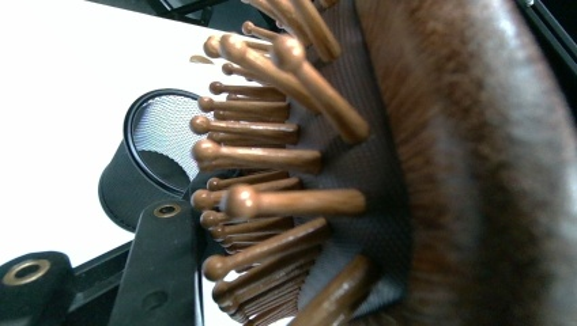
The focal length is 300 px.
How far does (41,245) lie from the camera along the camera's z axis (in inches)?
8.24

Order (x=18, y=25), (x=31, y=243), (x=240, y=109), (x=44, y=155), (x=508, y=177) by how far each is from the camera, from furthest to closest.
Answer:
(x=18, y=25) → (x=44, y=155) → (x=31, y=243) → (x=240, y=109) → (x=508, y=177)

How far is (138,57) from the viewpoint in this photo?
1.116 feet

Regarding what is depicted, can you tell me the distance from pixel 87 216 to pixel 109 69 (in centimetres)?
16.2

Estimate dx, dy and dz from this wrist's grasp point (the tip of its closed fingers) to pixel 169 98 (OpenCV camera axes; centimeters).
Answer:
(-10.0, -5.1, 11.2)

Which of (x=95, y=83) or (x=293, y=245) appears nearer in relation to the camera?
(x=293, y=245)

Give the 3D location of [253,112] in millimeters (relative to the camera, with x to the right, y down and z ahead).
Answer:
(-11, -16, 93)

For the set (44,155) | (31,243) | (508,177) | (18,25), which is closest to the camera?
(508,177)

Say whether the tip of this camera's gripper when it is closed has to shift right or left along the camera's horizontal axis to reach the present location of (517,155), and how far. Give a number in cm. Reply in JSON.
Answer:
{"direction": "right", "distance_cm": 2.1}

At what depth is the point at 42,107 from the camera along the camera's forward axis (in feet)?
0.82

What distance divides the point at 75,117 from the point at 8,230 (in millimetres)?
108

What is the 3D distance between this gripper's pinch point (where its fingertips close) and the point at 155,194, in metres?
0.14

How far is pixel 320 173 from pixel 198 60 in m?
0.41

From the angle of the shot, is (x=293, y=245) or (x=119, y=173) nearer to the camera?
(x=293, y=245)

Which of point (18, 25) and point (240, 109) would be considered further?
point (18, 25)

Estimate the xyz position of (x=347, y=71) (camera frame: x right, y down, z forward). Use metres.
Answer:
(0.013, -0.020, 0.065)

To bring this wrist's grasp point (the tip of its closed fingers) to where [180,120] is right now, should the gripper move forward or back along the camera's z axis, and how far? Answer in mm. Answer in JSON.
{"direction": "forward", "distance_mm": 139}

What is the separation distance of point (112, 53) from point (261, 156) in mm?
334

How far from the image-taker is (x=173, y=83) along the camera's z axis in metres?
0.36

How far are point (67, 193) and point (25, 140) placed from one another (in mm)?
53

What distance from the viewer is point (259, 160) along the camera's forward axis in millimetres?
71

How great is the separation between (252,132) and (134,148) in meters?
0.13

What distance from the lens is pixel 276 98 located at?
0.10 metres

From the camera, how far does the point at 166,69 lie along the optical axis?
1.177 ft

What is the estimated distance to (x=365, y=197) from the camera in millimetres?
60

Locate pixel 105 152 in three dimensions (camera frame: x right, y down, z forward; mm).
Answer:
(-167, -9, 268)

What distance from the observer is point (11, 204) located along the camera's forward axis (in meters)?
0.21
